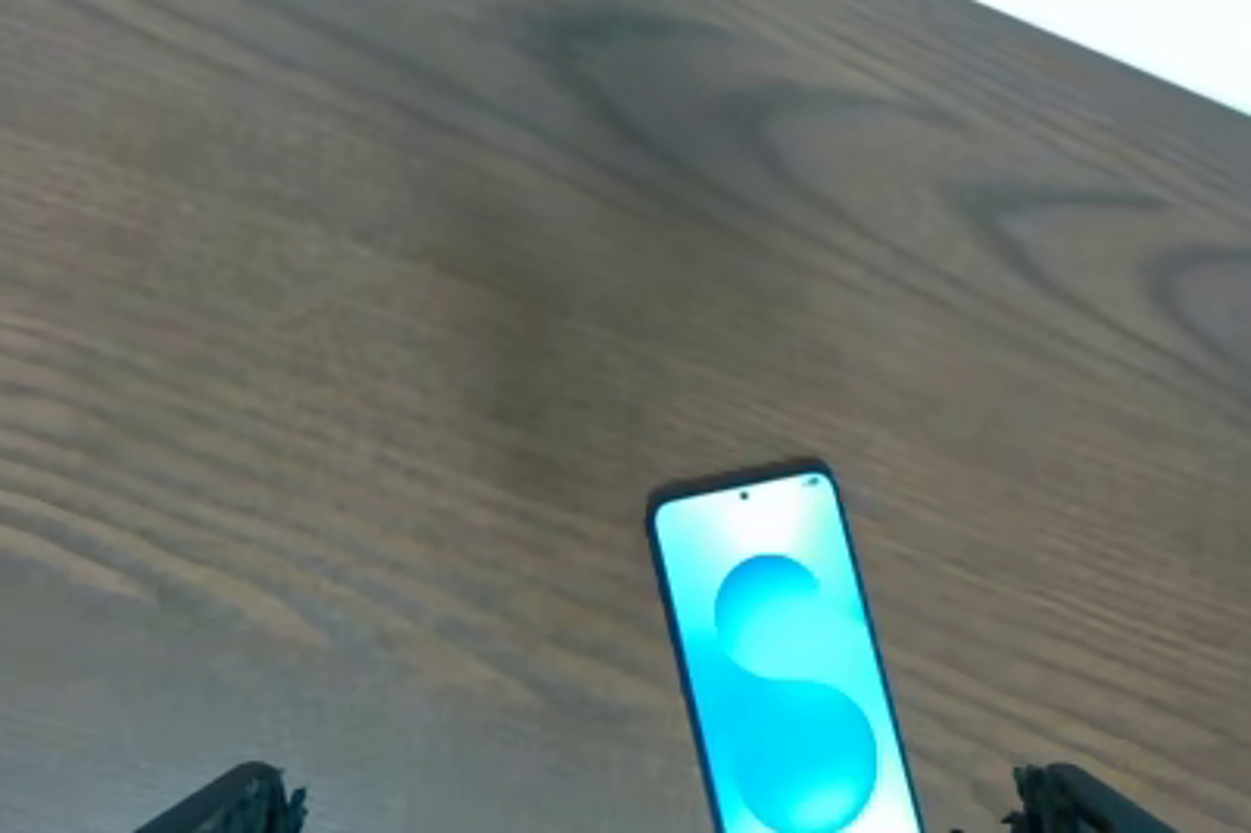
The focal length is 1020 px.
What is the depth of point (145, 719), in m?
0.323
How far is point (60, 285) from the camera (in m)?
0.345
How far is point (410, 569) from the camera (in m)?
0.352
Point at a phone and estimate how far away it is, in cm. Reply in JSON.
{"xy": [815, 812], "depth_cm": 35.9}
